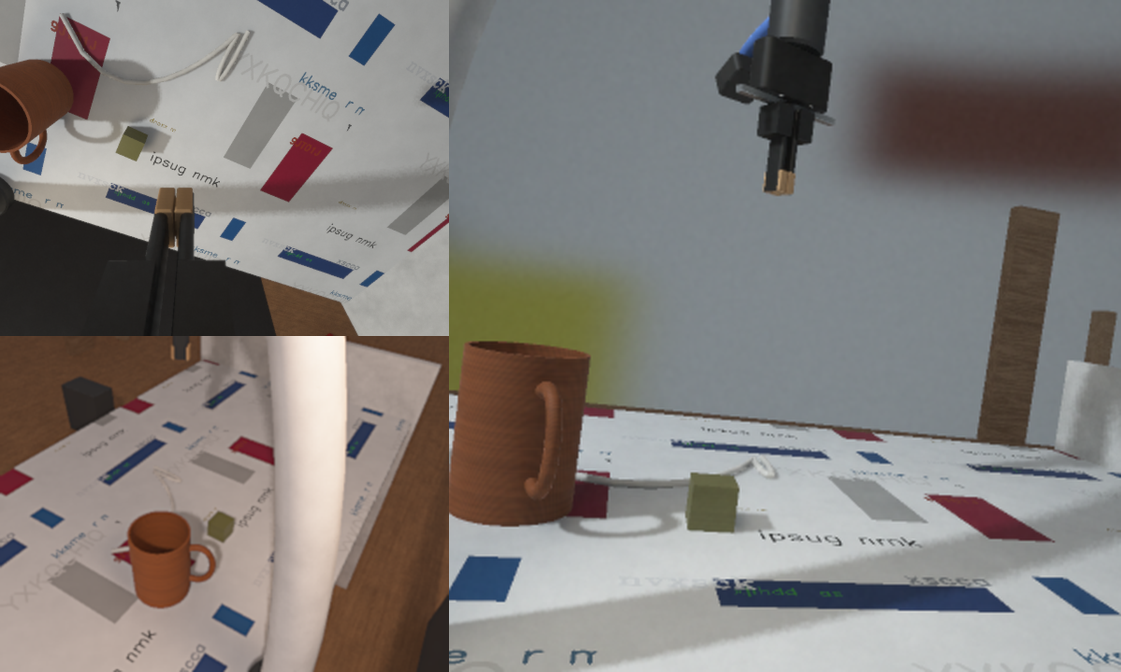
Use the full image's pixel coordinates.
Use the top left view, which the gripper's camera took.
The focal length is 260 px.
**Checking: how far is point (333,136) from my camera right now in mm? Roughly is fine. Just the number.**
438

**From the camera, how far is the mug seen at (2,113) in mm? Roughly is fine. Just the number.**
310

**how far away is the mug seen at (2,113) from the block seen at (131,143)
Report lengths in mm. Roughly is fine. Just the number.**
168

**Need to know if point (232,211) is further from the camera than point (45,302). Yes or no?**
No.

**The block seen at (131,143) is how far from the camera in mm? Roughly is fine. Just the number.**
367

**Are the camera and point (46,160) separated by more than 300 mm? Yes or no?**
Yes.

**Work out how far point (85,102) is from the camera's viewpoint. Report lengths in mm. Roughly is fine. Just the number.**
362

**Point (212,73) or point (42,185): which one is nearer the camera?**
point (212,73)

